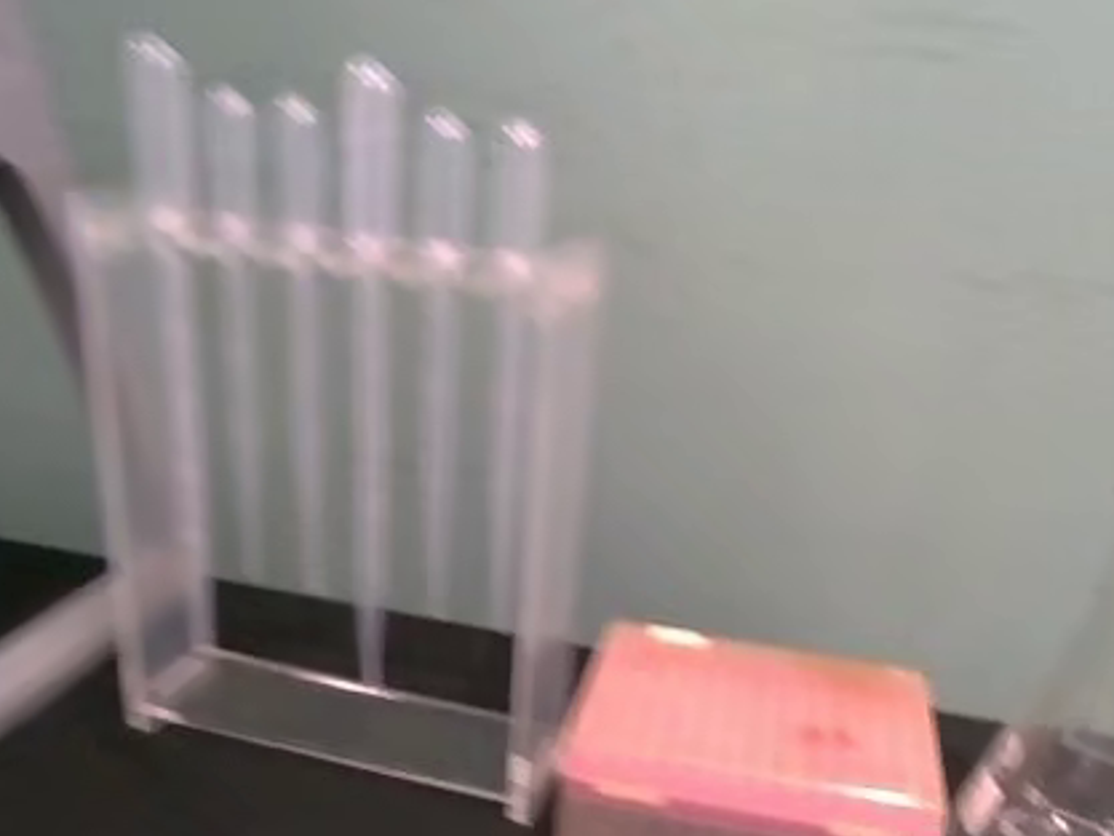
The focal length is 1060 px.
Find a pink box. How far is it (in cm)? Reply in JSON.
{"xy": [760, 781], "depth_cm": 31.2}
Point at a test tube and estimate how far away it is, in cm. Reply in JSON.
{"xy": [367, 84], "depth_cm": 29.0}
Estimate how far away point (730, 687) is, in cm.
35.5
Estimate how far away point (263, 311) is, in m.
0.76
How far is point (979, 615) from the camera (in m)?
0.76
